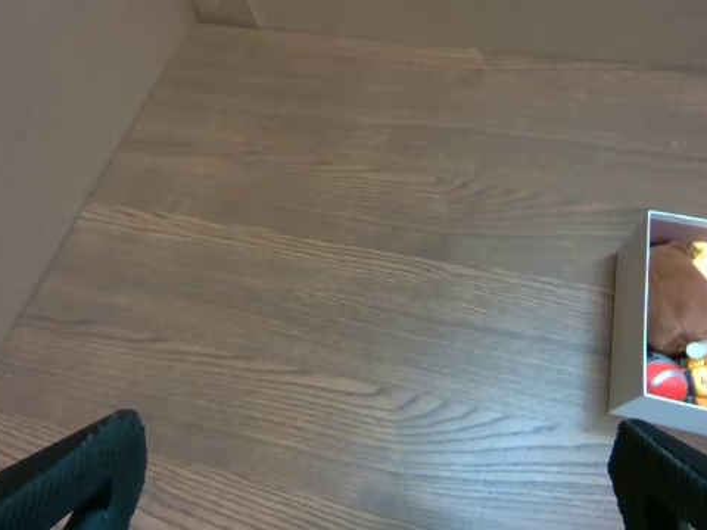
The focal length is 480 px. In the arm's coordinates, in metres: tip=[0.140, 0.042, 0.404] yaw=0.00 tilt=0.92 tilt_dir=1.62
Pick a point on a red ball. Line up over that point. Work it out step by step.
Red ball: pixel (666, 380)
Going straight down, the gripper lands at: (402, 490)
Gap right in the image ≈ 0.246 m
Gap up in the image ≈ 0.093 m
Image right, in the arm's axes = (cos(yaw), sin(yaw)) = (cos(0.00), sin(0.00)) = (1.000, 0.000)
Image up, in the arm's axes = (-sin(yaw), cos(yaw)) = (0.000, 1.000)
Move = gap right × image right + gap up × image up = 0.246 × (1.000, 0.000) + 0.093 × (0.000, 1.000) = (0.246, 0.093) m
Target = tip + move = (0.140, 0.042) + (0.246, 0.093) = (0.386, 0.135) m
Length of the move = √(0.246² + 0.093²) = 0.263 m
Lined up to begin with (within 0.02 m)? 0.263 ≥ 0.02, so no
